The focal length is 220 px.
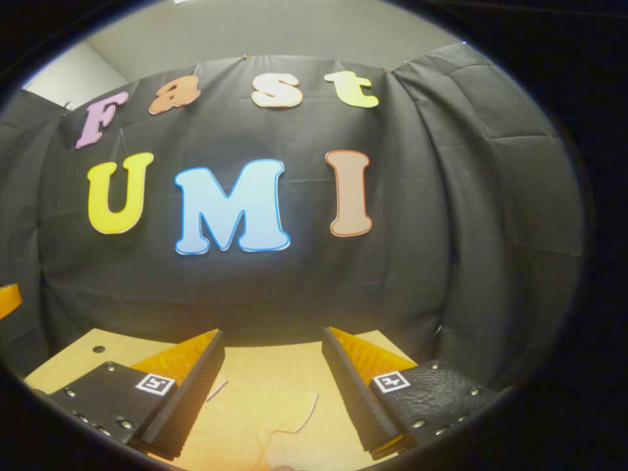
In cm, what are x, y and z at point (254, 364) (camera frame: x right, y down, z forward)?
(-15.4, 42.6, 48.6)

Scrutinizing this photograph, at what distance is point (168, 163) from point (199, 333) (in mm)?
668

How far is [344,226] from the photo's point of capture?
65.7cm

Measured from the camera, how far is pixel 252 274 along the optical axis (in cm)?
58.7

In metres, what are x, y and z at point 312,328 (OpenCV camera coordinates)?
(0.007, 0.351, 0.641)

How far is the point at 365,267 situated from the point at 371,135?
555 millimetres

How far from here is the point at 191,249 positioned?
54.0 centimetres

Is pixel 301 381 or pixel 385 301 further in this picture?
pixel 385 301

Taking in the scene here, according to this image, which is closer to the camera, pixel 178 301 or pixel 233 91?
pixel 178 301

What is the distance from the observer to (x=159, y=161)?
21.38 inches

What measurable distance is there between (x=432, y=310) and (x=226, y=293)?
2.326 ft

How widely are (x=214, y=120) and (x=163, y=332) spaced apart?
2.927ft

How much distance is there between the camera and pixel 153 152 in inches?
21.12

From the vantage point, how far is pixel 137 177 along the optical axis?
0.51 metres

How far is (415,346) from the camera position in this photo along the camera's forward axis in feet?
2.10

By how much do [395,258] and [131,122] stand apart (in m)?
1.21

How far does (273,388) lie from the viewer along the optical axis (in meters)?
0.39

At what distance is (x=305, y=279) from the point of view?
24.82 inches

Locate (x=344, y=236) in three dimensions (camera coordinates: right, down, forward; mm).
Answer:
(97, 3, 661)

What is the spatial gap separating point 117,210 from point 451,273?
1184 mm

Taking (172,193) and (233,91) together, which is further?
(233,91)
